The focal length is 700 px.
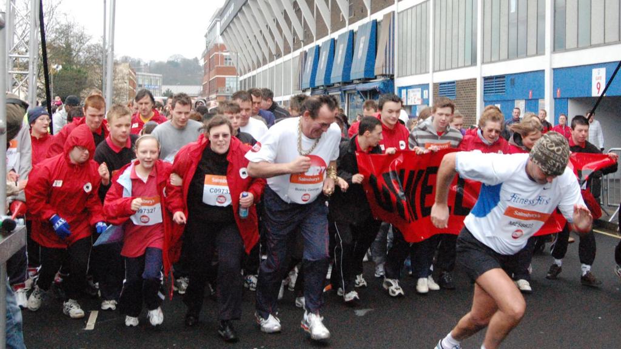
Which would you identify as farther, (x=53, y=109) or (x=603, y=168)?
(x=53, y=109)

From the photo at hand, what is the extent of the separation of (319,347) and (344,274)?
1.36m

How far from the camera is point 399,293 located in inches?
297

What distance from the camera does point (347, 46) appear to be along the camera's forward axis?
4225 centimetres

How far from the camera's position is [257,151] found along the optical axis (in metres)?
5.90

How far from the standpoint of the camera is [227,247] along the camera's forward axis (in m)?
6.07

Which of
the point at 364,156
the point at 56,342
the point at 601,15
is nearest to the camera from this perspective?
the point at 56,342

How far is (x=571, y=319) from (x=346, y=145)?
9.07 ft

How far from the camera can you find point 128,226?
6.43m

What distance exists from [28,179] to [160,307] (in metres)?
1.73

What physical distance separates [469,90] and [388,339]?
23.6 m

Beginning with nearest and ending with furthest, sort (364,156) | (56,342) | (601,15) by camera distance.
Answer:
(56,342), (364,156), (601,15)

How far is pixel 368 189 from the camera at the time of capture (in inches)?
288

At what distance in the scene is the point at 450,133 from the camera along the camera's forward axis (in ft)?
27.0

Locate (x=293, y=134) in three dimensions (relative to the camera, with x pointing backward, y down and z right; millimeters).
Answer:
(-5957, -337, -147)

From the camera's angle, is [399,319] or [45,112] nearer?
[399,319]

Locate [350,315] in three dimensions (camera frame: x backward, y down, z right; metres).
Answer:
(-6.86, 1.38, 0.39)

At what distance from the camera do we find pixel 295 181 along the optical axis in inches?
236

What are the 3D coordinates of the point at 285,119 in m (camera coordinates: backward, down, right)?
(-6.16, -0.48, -0.22)

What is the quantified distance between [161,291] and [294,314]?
4.70 ft

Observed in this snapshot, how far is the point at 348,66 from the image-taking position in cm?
4172

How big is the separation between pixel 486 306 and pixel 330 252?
318cm

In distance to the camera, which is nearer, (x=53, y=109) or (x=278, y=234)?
(x=278, y=234)
